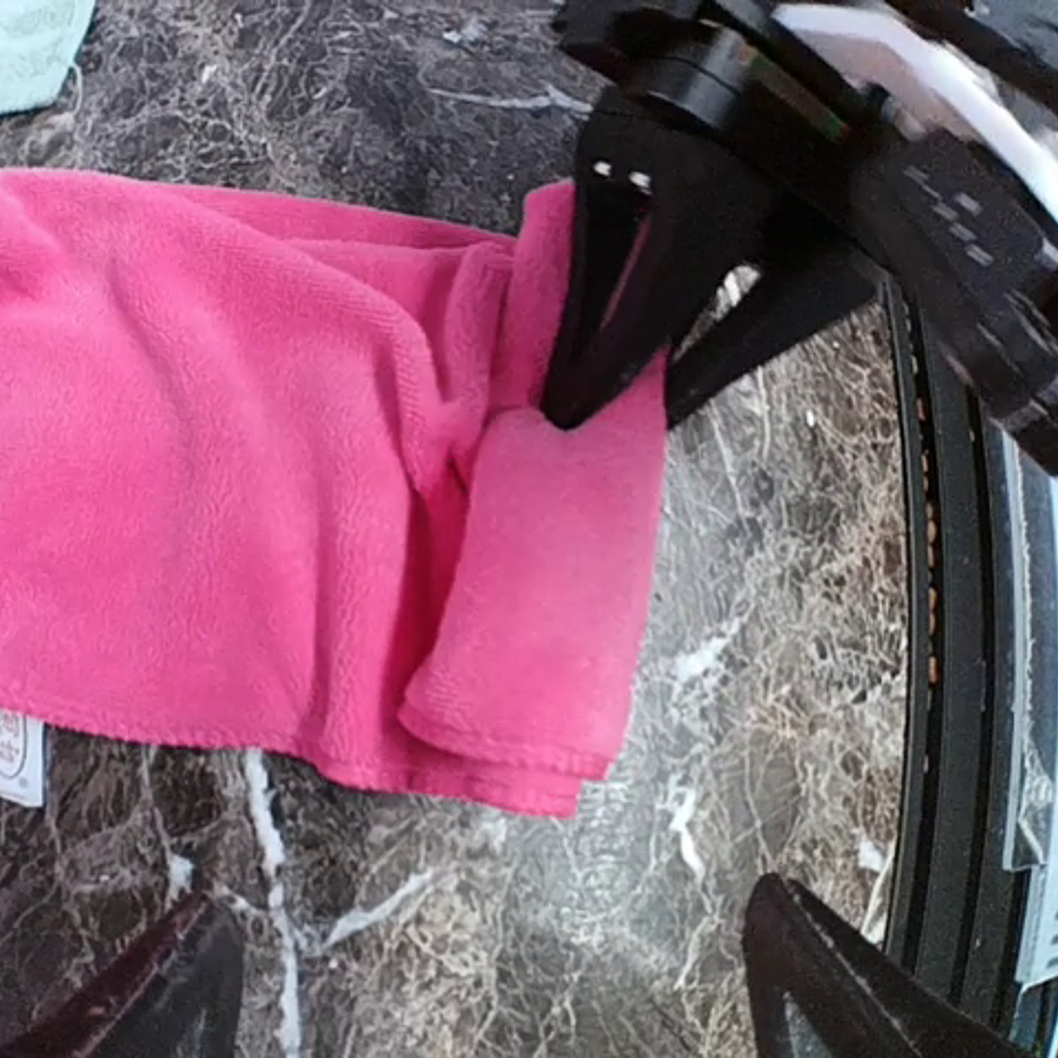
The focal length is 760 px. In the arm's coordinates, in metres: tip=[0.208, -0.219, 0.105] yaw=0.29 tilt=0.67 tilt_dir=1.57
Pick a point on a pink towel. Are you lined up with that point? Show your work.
Pink towel: at (223, 479)
Where the gripper would land if it went straight down: (412, 824)
Gap right in the image ≈ -0.047 m
Gap up in the image ≈ 0.083 m
Image right, in the arm's axes = (cos(yaw), sin(yaw)) = (cos(0.29), sin(0.29)) = (0.958, 0.286)
Image up, in the arm's axes = (-sin(yaw), cos(yaw)) = (-0.286, 0.958)
Move = gap right × image right + gap up × image up = -0.047 × (0.958, 0.286) + 0.083 × (-0.286, 0.958) = (-0.069, 0.066) m
Target = tip + move = (0.208, -0.219) + (-0.069, 0.066) = (0.139, -0.153) m
Length of the move = √((-0.069)² + 0.066²) = 0.095 m
Lined up (within 0.02 m)? 0.095 ≥ 0.02, so no
